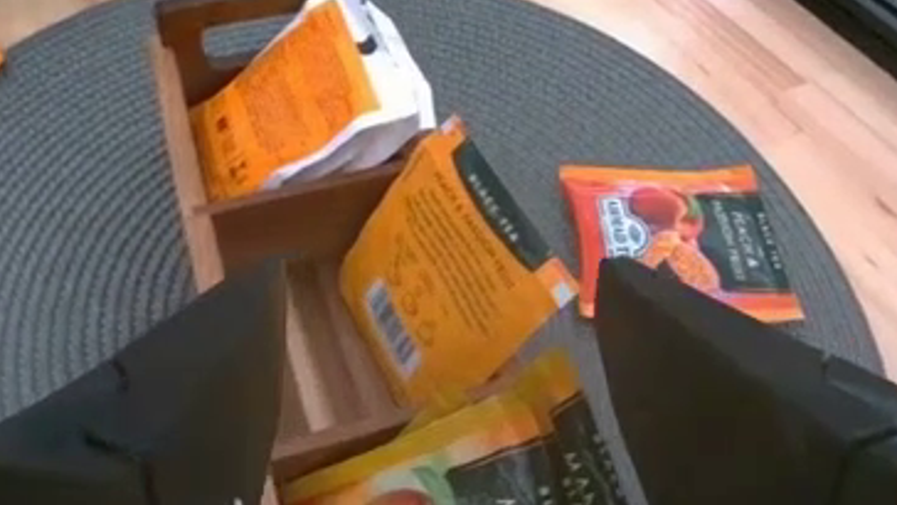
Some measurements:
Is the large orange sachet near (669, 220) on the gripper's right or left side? Right.
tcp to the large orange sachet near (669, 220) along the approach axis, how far Roughly 0.173 metres.
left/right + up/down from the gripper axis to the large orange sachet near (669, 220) 0.098 metres right; 0.071 metres down.
